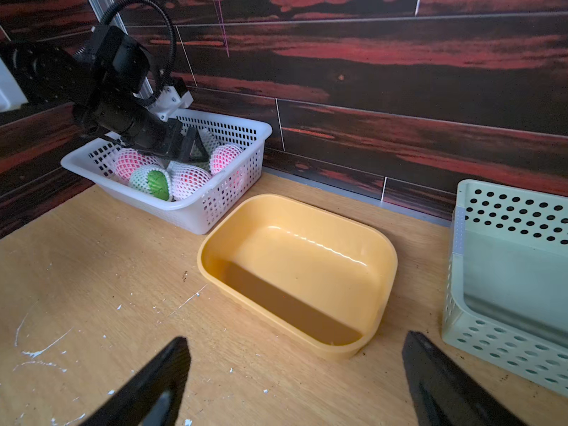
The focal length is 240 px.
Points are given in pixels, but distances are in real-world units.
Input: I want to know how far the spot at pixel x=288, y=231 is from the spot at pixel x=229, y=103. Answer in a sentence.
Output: The distance is about 320 mm.
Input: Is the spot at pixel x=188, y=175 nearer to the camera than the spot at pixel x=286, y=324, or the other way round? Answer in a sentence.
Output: The spot at pixel x=286, y=324 is nearer.
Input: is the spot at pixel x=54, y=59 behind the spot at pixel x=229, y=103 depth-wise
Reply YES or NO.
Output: NO
